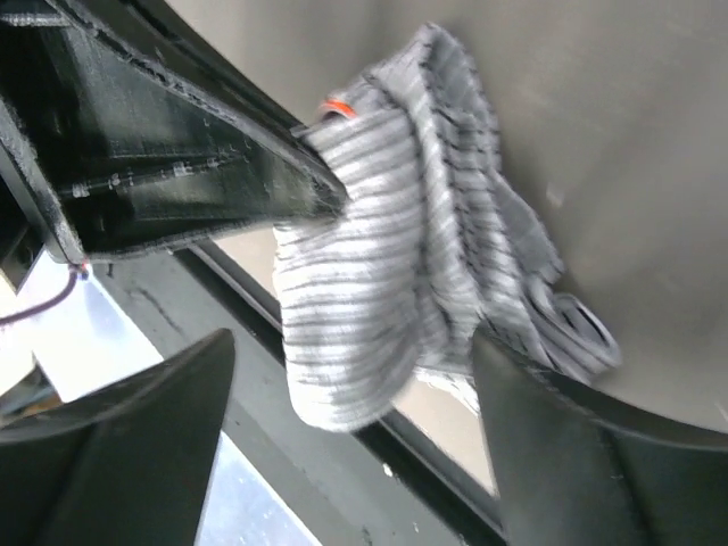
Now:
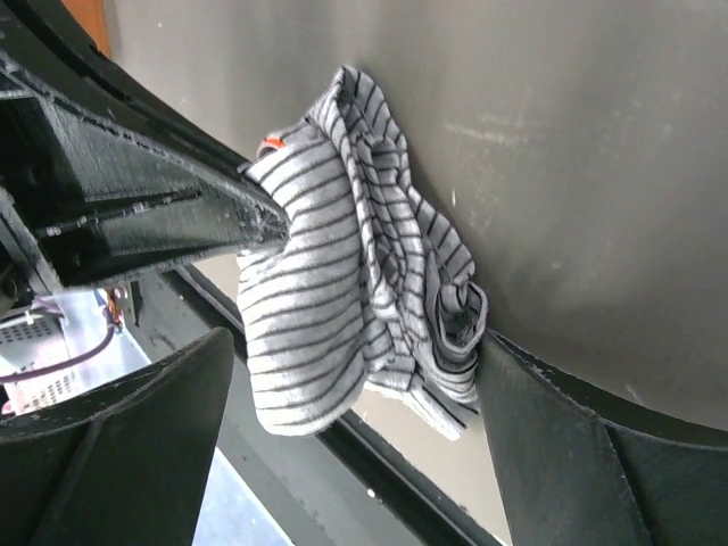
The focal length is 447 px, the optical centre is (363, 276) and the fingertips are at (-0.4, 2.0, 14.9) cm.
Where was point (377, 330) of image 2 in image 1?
[437, 322]
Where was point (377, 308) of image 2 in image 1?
[445, 302]
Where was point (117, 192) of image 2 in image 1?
[153, 149]
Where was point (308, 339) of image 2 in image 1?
[365, 334]
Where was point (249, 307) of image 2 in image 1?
[290, 290]
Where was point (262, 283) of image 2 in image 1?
[309, 265]
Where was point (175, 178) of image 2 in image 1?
[224, 138]
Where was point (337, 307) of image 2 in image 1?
[397, 301]
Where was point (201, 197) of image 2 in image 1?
[252, 163]
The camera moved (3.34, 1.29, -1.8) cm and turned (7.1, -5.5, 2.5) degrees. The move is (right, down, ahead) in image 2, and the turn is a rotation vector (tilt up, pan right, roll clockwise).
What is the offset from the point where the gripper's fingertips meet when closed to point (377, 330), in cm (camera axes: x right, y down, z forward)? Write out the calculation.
In image 1: (437, 322)
Lens distortion: small
With the camera's turn undone = (437, 322) rotated by (-7.1, 5.5, -2.5) degrees = (487, 376)
Shift in x = 487 - 377 = 110 px
Pixels from centre = 487 - 363 = 124 px
Depth = (focal length * move right - pixels from centre * move ahead) / shift = (447 * 3.34 - 124 * (-1.8)) / 110 = (1492.98 - (-223.2)) / 110 = 1716.18 / 110 = 15.6 cm
Right of the camera = (x - centre x) * depth / focal length = (377 - 363) * 15.6 / 447 = 0.5 cm
Down from the camera = (y - centre y) * depth / focal length = (330 - 276) * 15.6 / 447 = 1.9 cm
Offset = (right, down, depth) - fingertips = (0.5, 1.9, 15.6) - (-0.4, 2.0, 14.9) = (0.9, -0.1, 0.7) cm
Is that point where the fingertips would close? maybe
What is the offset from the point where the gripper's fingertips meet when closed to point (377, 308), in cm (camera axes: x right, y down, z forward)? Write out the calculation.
In image 1: (445, 302)
Lens distortion: small
With the camera's turn undone = (445, 302) rotated by (-7.1, 5.5, -2.5) degrees = (494, 355)
Shift in x = 494 - 377 = 117 px
Pixels from centre = 494 - 363 = 131 px
Depth = (focal length * move right - pixels from centre * move ahead) / shift = (447 * 3.34 - 131 * (-1.8)) / 117 = (1492.98 - (-235.8)) / 117 = 1728.78 / 117 = 14.8 cm
Right of the camera = (x - centre x) * depth / focal length = (377 - 363) * 14.8 / 447 = 0.5 cm
Down from the camera = (y - centre y) * depth / focal length = (308 - 276) * 14.8 / 447 = 1.1 cm
Offset = (right, down, depth) - fingertips = (0.5, 1.1, 14.8) - (-0.4, 2.0, 14.9) = (0.9, -0.9, -0.1) cm
Is that point where the fingertips would close? maybe
